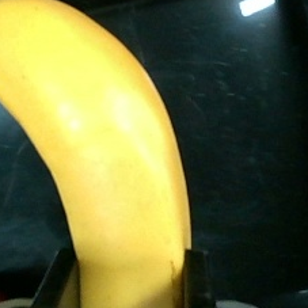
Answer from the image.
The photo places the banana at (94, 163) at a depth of one hundred forty-one millimetres.
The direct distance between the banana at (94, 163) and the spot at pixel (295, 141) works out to one hundred seventy-eight millimetres.
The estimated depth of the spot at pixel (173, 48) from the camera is two hundred eighty-five millimetres.
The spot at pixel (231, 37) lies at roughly two hundred eighty-five millimetres from the camera.
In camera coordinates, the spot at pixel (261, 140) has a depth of two hundred ninety-three millimetres.
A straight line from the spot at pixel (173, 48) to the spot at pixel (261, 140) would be seventy-one millimetres long.
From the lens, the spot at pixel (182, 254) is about one hundred fifty-three millimetres away.
